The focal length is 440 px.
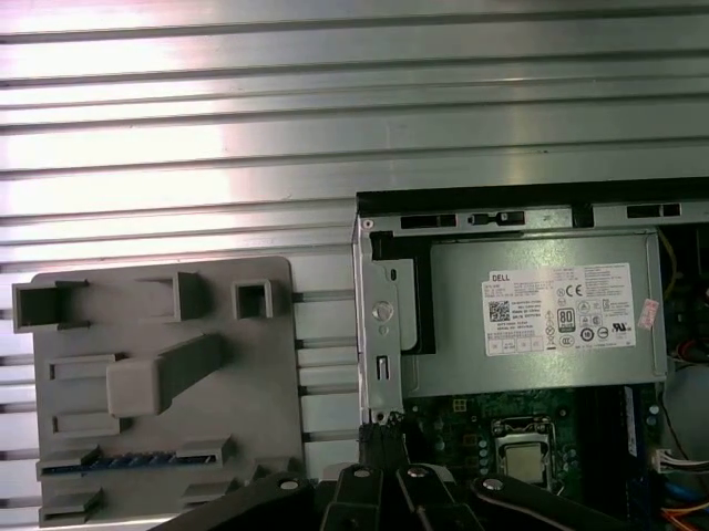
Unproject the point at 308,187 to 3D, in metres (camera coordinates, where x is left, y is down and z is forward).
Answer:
(0.038, -0.073, 0.379)

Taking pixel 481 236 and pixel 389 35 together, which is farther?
pixel 389 35

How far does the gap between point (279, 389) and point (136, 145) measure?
0.24 meters

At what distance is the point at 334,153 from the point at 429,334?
22.3 cm

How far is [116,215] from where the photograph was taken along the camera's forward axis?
37.6 centimetres

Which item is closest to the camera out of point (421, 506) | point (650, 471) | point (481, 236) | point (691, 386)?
point (421, 506)

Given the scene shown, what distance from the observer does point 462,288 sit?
22.0cm

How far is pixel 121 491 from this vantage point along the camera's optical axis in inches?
14.19

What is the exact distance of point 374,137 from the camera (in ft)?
1.25

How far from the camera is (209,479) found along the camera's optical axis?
36.1 centimetres

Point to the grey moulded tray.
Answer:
[167,300]

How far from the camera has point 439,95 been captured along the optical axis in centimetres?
38.3

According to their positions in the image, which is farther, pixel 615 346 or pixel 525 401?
pixel 525 401

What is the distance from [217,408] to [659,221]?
1.098 ft

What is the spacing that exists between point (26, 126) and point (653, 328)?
0.49 m

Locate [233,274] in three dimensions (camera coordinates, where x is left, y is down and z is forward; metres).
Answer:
(0.101, 0.003, 0.370)

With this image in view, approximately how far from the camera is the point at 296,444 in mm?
367

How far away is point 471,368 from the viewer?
21.9 centimetres
